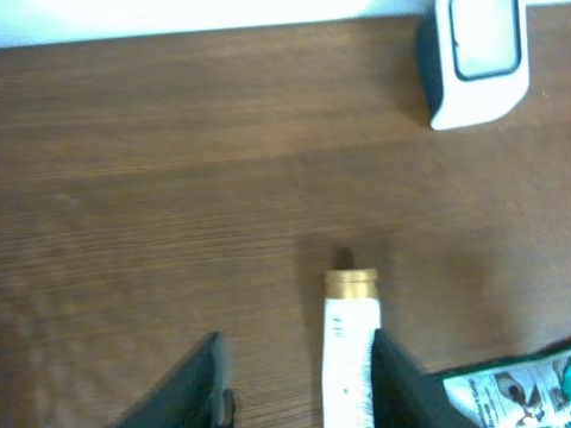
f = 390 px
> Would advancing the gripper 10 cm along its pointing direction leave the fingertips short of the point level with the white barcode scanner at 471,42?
Yes
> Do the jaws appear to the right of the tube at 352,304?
No
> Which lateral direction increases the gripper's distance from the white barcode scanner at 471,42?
Left
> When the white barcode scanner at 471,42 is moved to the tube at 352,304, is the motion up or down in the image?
Down
